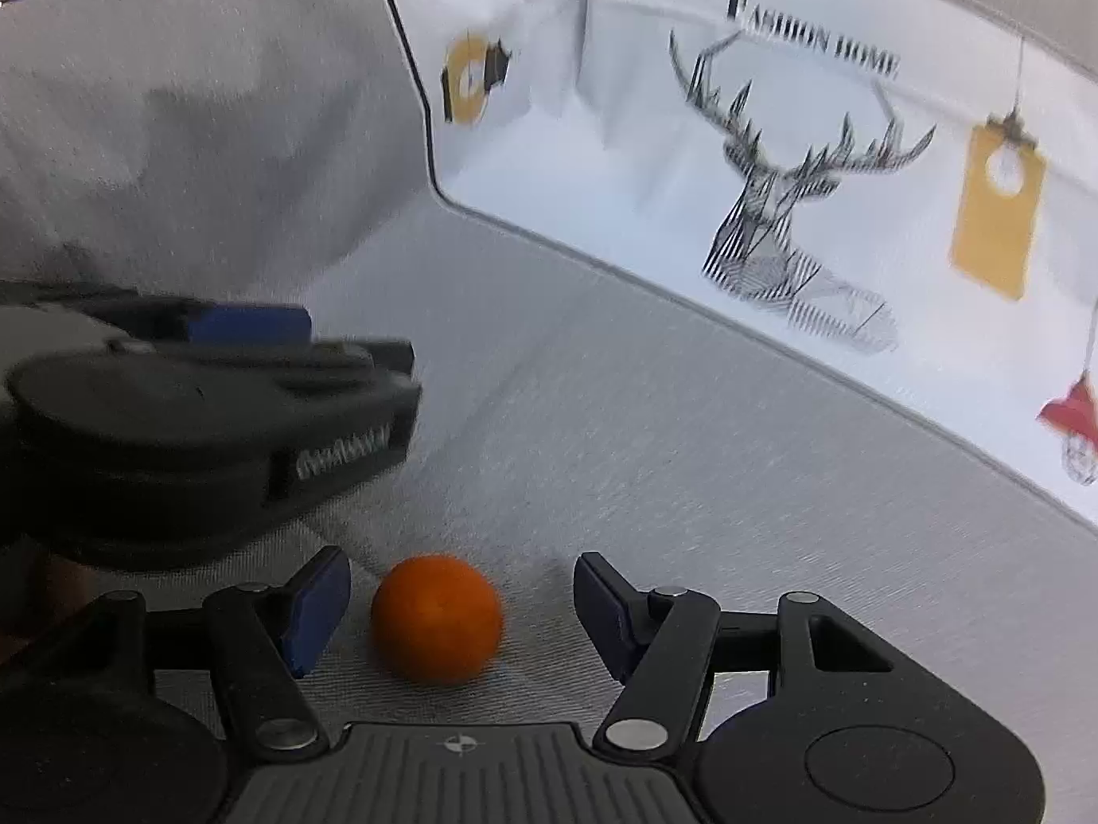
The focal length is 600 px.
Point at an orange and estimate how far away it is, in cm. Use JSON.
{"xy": [437, 619], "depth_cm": 15.1}
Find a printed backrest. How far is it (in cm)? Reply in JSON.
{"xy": [787, 152], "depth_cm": 31.5}
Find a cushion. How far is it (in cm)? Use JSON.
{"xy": [150, 128], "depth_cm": 18.1}
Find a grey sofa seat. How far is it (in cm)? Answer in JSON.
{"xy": [667, 431], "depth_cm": 23.2}
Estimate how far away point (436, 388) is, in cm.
24.5
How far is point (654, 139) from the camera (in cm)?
35.8
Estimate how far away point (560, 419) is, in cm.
23.5
